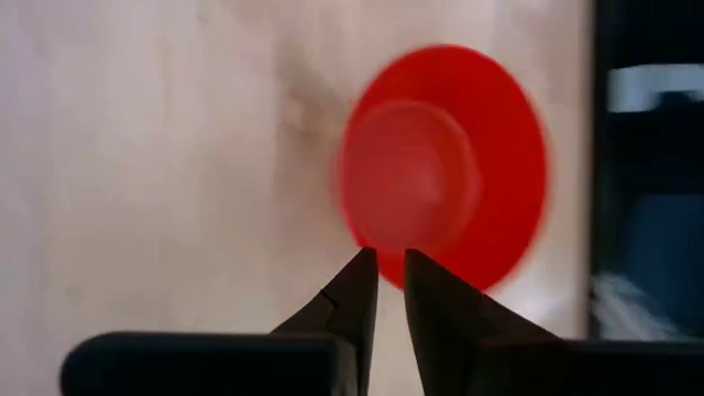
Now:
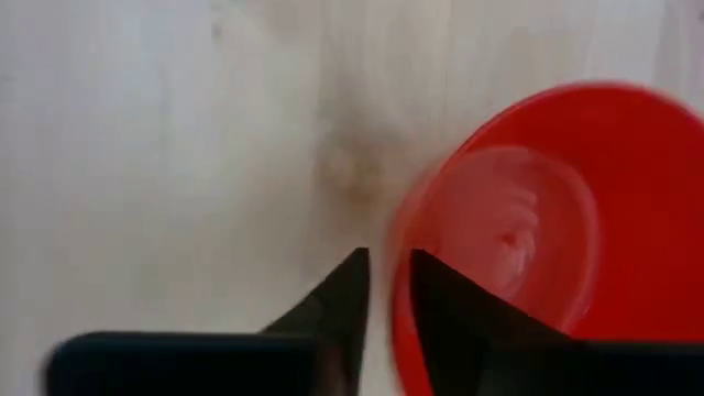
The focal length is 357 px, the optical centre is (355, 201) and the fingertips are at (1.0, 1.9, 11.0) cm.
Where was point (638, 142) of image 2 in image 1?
[476, 89]
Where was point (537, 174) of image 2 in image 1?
[423, 117]
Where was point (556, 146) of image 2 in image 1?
[431, 96]
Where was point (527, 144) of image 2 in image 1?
[409, 96]
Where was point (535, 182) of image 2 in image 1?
[422, 123]
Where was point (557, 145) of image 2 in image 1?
[432, 96]
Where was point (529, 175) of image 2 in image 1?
[418, 118]
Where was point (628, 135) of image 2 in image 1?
[470, 85]
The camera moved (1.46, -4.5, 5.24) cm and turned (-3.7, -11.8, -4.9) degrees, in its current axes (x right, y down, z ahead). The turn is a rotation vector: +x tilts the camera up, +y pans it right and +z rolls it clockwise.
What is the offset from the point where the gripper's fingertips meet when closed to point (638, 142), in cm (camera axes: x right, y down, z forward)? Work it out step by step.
In image 1: (476, 89)
Lens distortion: small
Without the rotation = (476, 89) rotated by (3.7, 11.8, 4.9) degrees = (581, 65)
Parallax in y = 65 - 142 = -77 px
Pixels from centre = 65 - 201 = -136 px
Depth = (focal length * move down - pixels from centre * move ahead) / parallax = (357 * (-4.5) - (-136) * 5.24) / (-77) = (-1606.5 - (-712.64)) / (-77) = -893.86 / (-77) = 11.6 cm
Right of the camera = (x - centre x) * depth / focal length = (638 - 355) * 11.6 / 357 = 9.2 cm
Down from the camera = (y - centre y) * depth / focal length = (142 - 201) * 11.6 / 357 = -1.9 cm
Offset = (right, down, depth) - fingertips = (9.2, -1.9, 11.6) - (1.0, 1.9, 11.0) = (8.2, -3.8, 0.6) cm
Would the fingertips close on that exact spot? no
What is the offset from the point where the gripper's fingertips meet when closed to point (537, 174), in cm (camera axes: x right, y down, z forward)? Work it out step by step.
In image 1: (423, 117)
Lens distortion: small
Without the rotation = (423, 117) rotated by (3.7, 11.8, 4.9) degrees = (514, 96)
Parallax in y = 96 - 174 = -78 px
Pixels from centre = 96 - 201 = -105 px
Depth = (focal length * move down - pixels from centre * move ahead) / parallax = (357 * (-4.5) - (-105) * 5.24) / (-78) = (-1606.5 - (-550.2)) / (-78) = -1056.3 / (-78) = 13.5 cm
Right of the camera = (x - centre x) * depth / focal length = (537 - 355) * 13.5 / 357 = 6.9 cm
Down from the camera = (y - centre y) * depth / focal length = (174 - 201) * 13.5 / 357 = -1.0 cm
Offset = (right, down, depth) - fingertips = (6.9, -1.0, 13.5) - (1.0, 1.9, 11.0) = (5.9, -2.9, 2.5) cm
Would the fingertips close on that exact spot? no
